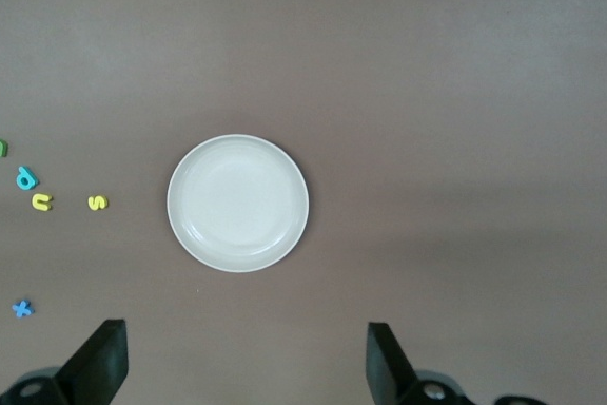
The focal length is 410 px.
Does the end effector have to travel left to line up with the beige plate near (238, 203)?
yes
In the direction the fingers point, how far is the beige plate ahead of the jaws? Answer in a sentence.
Along where the gripper points, the separation between its tips and the beige plate is 0.429 m.
